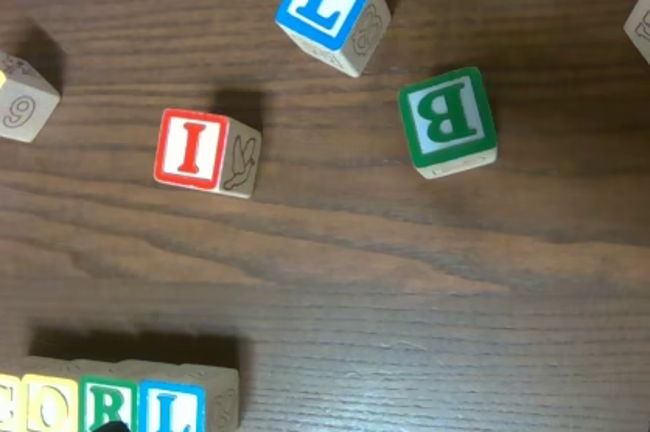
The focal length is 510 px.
**Question:** Is the red-lettered cube at 207,145 down or up from the blue-lettered cube at 187,420, going by the image? Format: JSON
**Answer:** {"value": "up"}

**Question:** is the red-lettered cube at 207,145 narrow enough for a gripper opening of 0.02 metres? Format: JSON
**Answer:** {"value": false}

**Question:** To place the blue-lettered cube at 187,420 at the horizontal centre of the image, should we move it left or right? Format: JSON
**Answer:** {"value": "right"}

